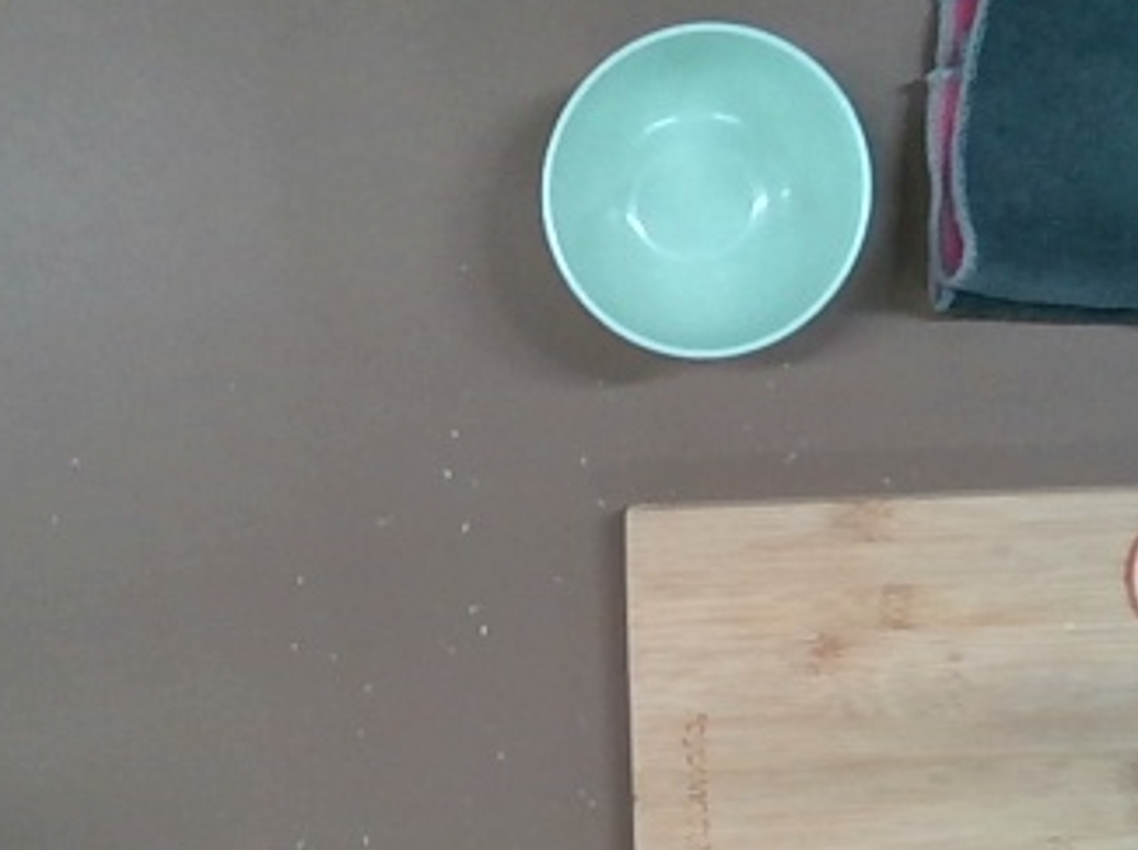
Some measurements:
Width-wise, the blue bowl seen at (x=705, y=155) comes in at 11.9 centimetres.
